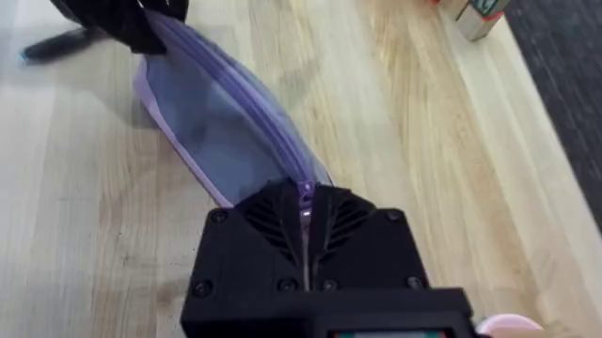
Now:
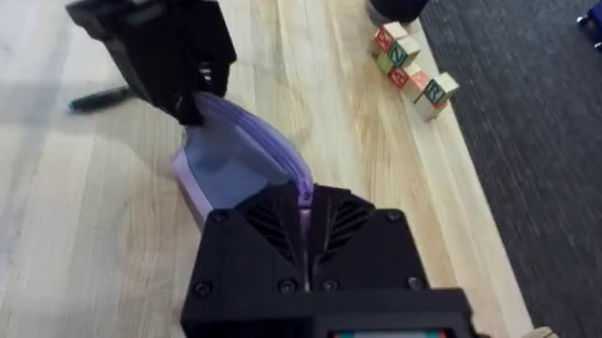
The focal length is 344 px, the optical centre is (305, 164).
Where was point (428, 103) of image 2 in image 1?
[475, 16]
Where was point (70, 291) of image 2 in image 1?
[33, 275]
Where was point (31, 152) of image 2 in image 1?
out of view
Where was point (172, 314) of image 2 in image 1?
[157, 297]
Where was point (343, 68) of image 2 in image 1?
out of view
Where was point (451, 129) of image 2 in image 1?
[508, 49]
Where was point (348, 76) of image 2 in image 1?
out of view
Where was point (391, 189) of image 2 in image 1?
[430, 130]
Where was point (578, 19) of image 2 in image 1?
out of view
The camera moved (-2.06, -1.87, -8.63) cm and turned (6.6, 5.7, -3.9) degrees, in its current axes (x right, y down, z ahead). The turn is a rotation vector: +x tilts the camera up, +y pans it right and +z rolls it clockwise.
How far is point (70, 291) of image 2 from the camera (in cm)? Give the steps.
Match in image 1: (33, 275)
Lens distortion: small
Corrected for the turn = (33, 275) rotated by (-6.6, -5.7, 3.9) degrees = (-52, 311)
Parallax in x = -52 - 70 = -122 px
Pixels from centre = -52 - 305 = -357 px
Depth = (focal length · move right - pixels from centre · move ahead) / parallax = (344 · (-2.06) - (-357) · (-8.63)) / (-122) = (-708.64 - 3080.91) / (-122) = -3789.55 / (-122) = 31.1 cm
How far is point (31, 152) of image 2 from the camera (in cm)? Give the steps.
Match in image 1: out of view, so can't triangulate
Depth ≈ 36.0 cm
